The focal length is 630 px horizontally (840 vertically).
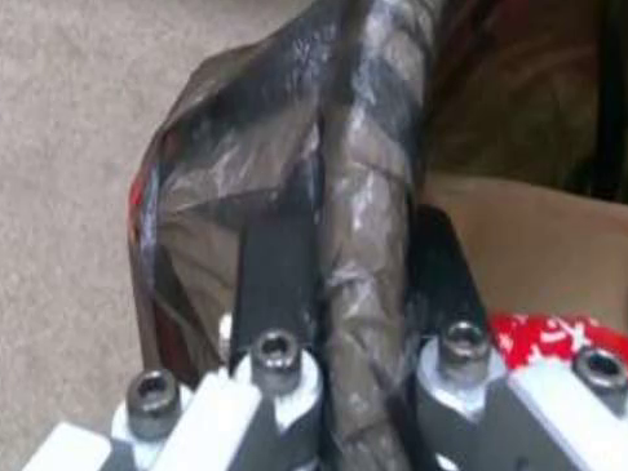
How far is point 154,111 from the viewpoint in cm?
54.9

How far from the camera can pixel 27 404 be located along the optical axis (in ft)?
1.432

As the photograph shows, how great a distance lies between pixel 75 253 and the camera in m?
0.485

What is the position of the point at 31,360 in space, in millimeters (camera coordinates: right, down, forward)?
(-204, 68, 447)

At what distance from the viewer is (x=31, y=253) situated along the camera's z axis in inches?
18.74

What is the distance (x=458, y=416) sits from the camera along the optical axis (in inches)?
3.85

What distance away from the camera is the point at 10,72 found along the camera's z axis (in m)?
0.524

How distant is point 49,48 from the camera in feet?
1.769

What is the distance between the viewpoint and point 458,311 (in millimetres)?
110

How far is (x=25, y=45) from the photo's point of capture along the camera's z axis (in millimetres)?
534
